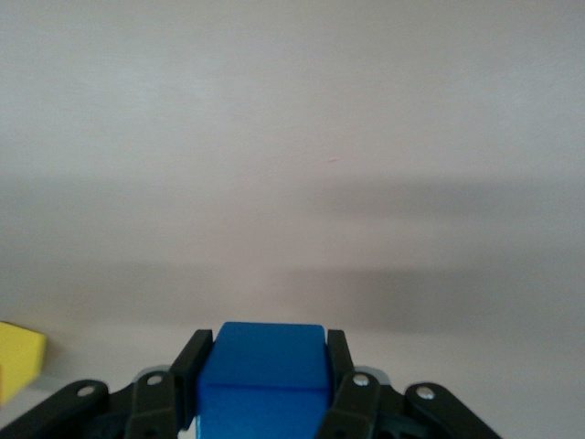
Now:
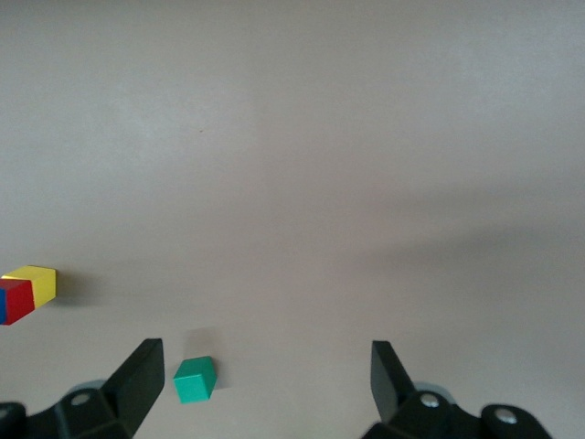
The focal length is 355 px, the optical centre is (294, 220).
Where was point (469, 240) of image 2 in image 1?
out of view
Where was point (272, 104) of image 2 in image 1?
[468, 139]
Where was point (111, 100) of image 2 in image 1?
[180, 77]
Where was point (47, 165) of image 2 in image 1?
[46, 168]
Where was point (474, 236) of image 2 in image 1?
out of view
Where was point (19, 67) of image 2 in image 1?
out of view
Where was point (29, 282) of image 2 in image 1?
out of view
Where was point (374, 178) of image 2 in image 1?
out of view
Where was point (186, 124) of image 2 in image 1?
[305, 145]
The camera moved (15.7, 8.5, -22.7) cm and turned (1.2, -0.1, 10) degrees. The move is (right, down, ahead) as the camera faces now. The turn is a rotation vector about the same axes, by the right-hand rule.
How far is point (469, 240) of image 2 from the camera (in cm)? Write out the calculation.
In image 1: out of view, so can't triangulate
Depth by eye ≈ 54.2 cm
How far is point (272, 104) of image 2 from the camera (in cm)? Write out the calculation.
In image 1: (468, 139)
Lens distortion: small
Corrected for the turn = (468, 139) rotated by (-1.2, 0.1, -10) degrees = (452, 118)
Disparity in x = 452 − 272 = 180 px
Pixels from centre = 452 − 294 = 158 px
Depth = (focal length × move right − pixels from centre × move ahead) ÷ disparity = (355 × 15.7 − 158 × (-22.7)) ÷ 180 = (5573.5 − (-3586.6)) ÷ 180 = 9160.1 ÷ 180 = 50.9 cm
